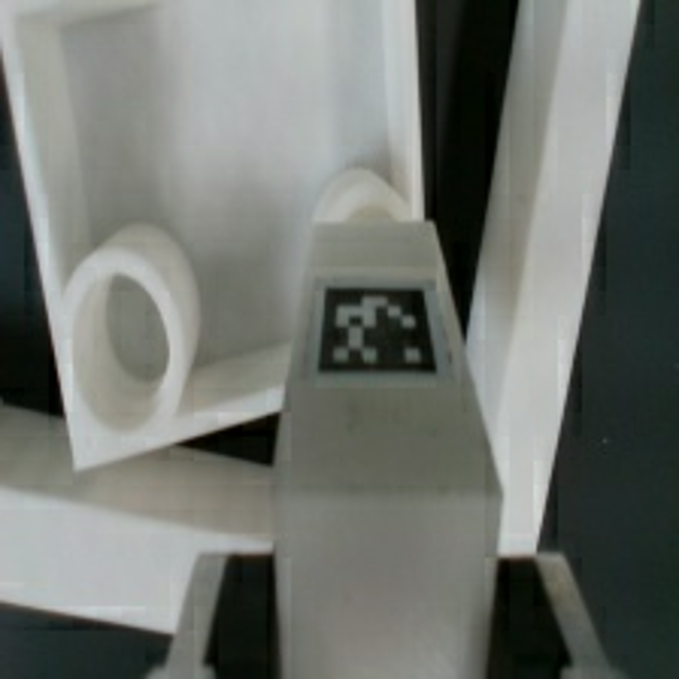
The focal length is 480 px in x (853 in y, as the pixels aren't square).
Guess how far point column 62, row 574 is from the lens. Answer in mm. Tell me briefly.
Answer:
Roughly 137 mm.
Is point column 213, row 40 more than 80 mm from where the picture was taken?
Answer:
Yes.
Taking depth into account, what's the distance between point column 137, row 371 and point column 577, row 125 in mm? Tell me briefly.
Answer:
Roughly 139 mm.
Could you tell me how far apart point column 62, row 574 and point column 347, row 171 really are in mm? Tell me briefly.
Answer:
Roughly 108 mm.
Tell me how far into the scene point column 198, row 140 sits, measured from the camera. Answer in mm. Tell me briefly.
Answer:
149 mm from the camera.
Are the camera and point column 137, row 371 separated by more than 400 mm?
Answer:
No.
